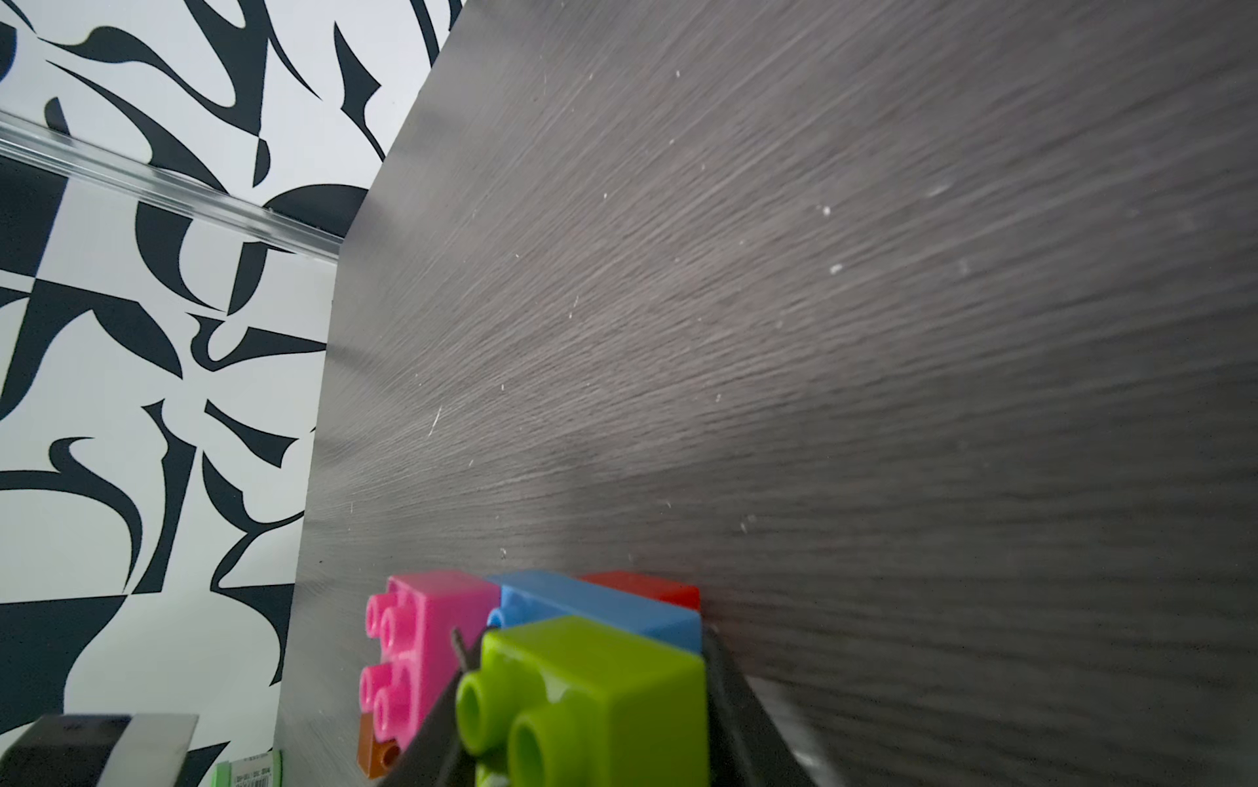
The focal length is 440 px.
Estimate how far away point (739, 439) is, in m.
0.113
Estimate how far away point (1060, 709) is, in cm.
6.5
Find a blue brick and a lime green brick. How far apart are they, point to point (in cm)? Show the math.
Blue brick: pixel (539, 594), depth ~ 9.6 cm
Lime green brick: pixel (583, 698), depth ~ 5.8 cm
Difference in the image plane ~ 1.2 cm
Depth difference = 9.6 - 5.8 = 3.8 cm
Total distance = sqrt(difference in the image plane**2 + depth difference**2) = sqrt(1.2**2 + 3.8**2) = 4.0 cm
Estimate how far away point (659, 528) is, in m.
0.128
